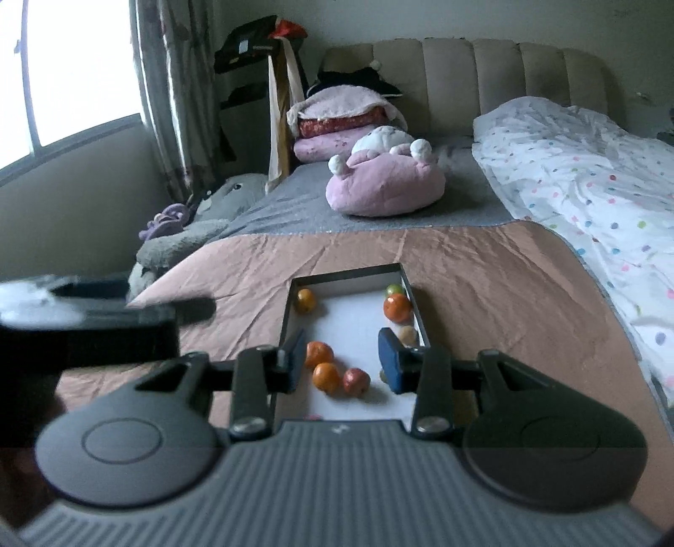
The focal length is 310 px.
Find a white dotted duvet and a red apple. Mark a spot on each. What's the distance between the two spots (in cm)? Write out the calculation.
White dotted duvet: pixel (589, 176), depth ≈ 58.3 cm
Red apple: pixel (356, 381), depth ≈ 32.8 cm
Gap across the image ≈ 69.7 cm
Depth gap = 58.3 - 32.8 = 25.5 cm
Distance = √(gap across the image² + depth gap²) = √(69.7² + 25.5²) = 74.2 cm
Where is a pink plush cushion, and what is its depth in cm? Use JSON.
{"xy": [385, 183], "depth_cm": 70.7}
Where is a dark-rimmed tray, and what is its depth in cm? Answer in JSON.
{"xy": [288, 319], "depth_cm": 44.3}
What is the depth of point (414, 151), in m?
0.72
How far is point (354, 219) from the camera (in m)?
0.78
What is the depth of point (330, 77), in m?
1.66
